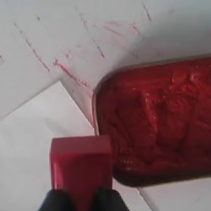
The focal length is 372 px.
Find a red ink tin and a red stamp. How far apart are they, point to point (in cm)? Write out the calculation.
Red ink tin: at (196, 115), depth ≈ 26.3 cm
Red stamp: at (79, 172), depth ≈ 11.1 cm
Difference in the image plane ≈ 8.4 cm
Depth difference = 26.3 - 11.1 = 15.2 cm
Total distance = √(difference in the image plane² + depth difference²) = √(8.4² + 15.2²) = 17.4 cm
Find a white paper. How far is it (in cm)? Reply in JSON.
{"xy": [18, 172], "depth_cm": 26.6}
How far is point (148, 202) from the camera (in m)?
0.275
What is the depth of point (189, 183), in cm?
27.6
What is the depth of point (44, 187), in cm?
26.9
